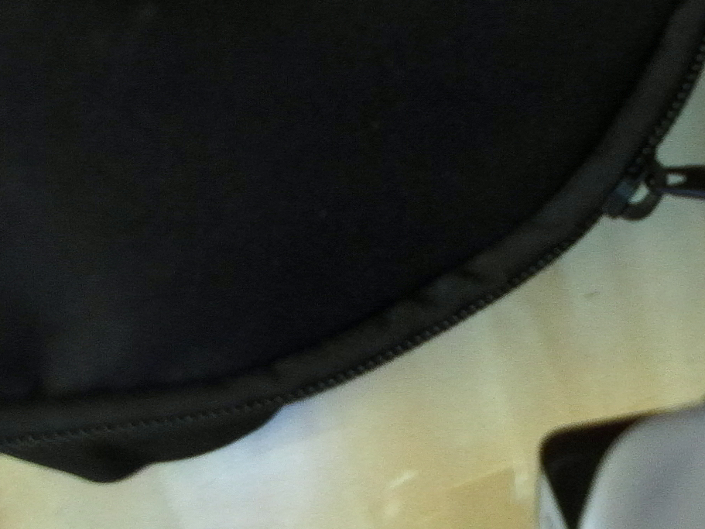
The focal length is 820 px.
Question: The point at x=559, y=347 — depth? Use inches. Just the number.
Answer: 10.9

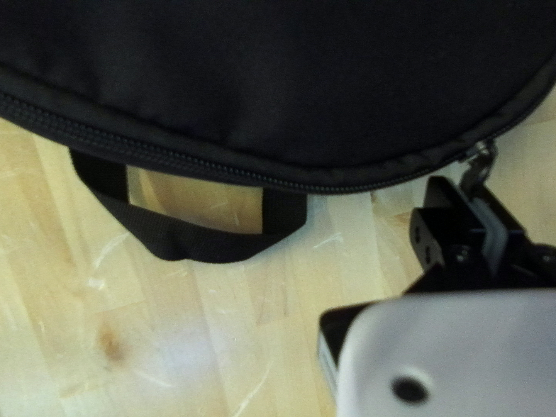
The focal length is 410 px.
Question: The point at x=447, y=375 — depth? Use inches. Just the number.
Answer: 2.5

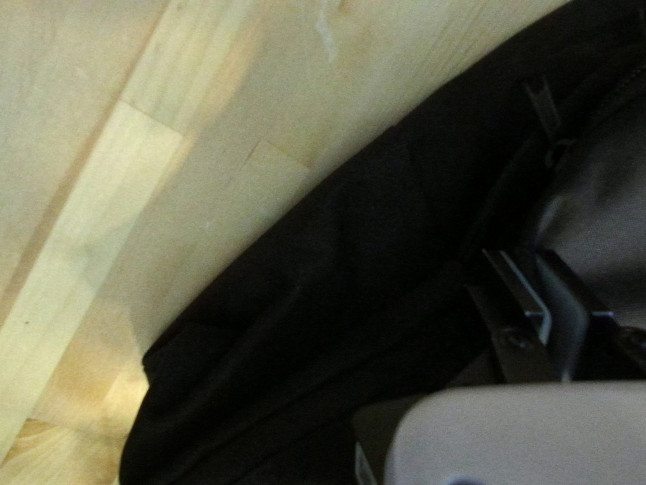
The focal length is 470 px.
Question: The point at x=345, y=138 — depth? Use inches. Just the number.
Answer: 9.1

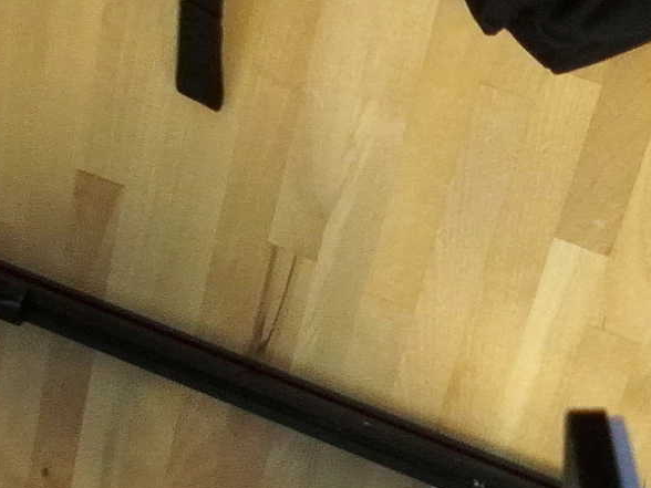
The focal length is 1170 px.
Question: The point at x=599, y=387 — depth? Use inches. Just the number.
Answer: 22.0

